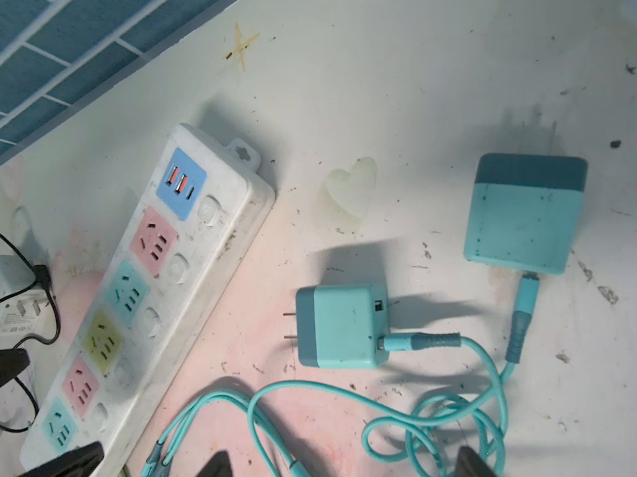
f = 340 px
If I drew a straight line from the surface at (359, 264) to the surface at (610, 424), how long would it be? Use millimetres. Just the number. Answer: 136
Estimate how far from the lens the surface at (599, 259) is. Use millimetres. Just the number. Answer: 145
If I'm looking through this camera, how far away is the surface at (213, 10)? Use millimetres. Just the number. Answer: 294
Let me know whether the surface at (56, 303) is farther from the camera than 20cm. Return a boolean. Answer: true
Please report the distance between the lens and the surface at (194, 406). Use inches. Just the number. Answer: 9.8
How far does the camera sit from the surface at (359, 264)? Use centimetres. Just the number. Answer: 20.1
